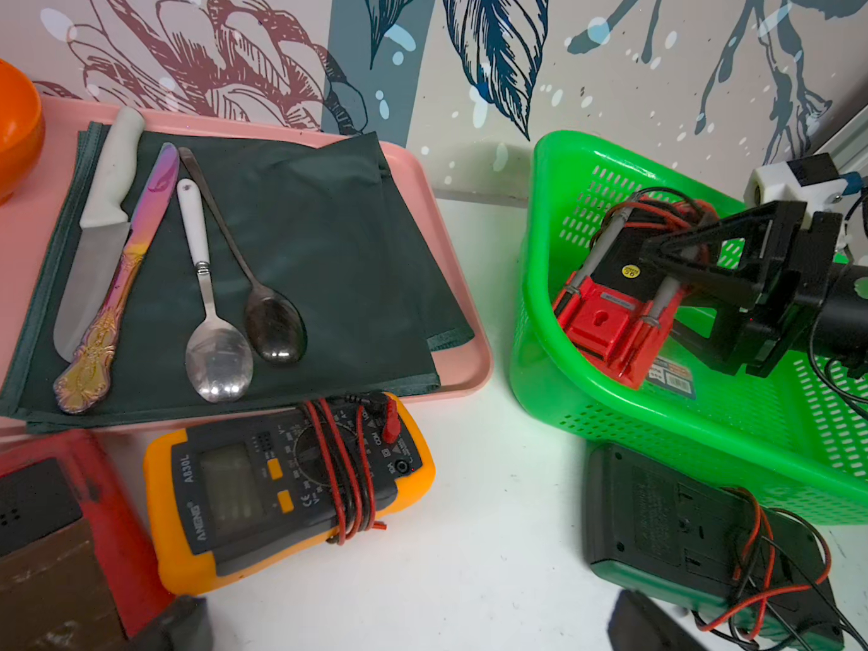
If the gripper moves left in the camera's view, relative to the boxy multimeter at <614, 328> is it heading away from it or toward it?
Answer: away from it
Should a hand pushing the yellow-cased rectangular meter at <286, 484> toward the gripper rest on its right side, camera's view?
Answer: no
Suppose the frame were flipped horizontally; would the barcode sticker at <669, 379> then be leftward of the yellow-cased rectangular meter at <286, 484>?
Answer: yes
Is nudging the barcode sticker at <669, 379> to the left in the camera frame the way to close the gap between it and the gripper?
Answer: yes
Should someone push the boxy multimeter at <614, 328> leftward, as the camera sees it, to bring it within the gripper's reach?
Answer: yes
If pixel rows were numbered from the bottom of the photo upward, which of the barcode sticker at <669, 379> or the yellow-cased rectangular meter at <286, 484> would sit on a lower-numbered row?
Answer: the yellow-cased rectangular meter
